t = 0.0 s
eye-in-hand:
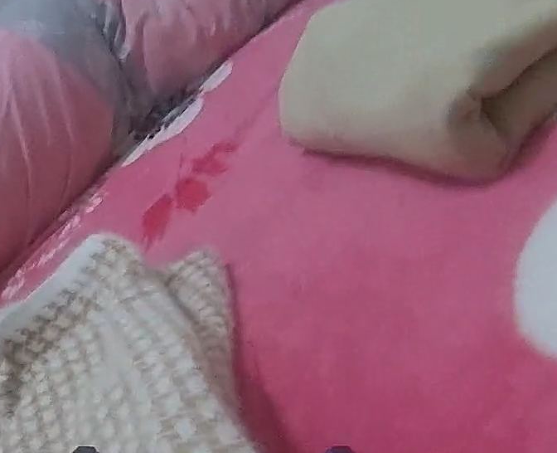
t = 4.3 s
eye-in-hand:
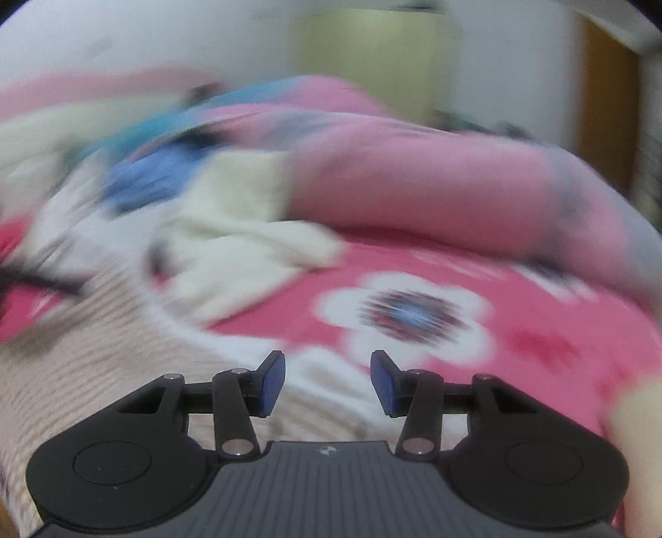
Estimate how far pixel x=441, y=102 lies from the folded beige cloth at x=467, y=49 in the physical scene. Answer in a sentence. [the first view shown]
They're about 0.031 m apart.

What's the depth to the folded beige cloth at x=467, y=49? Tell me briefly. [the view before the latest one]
Maybe 0.277 m.

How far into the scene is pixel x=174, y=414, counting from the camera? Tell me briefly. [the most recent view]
Roughly 0.065 m.

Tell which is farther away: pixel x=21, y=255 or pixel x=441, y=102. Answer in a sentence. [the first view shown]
My answer is pixel x=21, y=255.

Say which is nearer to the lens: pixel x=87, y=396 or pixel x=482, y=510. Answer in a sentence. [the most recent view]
It looks like pixel x=482, y=510 is nearer.

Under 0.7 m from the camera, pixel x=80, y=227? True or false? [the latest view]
True.

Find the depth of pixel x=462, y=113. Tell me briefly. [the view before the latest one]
Roughly 0.269 m from the viewpoint.

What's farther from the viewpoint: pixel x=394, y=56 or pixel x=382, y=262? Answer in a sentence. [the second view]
It's pixel x=394, y=56.

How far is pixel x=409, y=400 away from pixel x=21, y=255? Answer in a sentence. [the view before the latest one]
My estimate is 0.662 m.

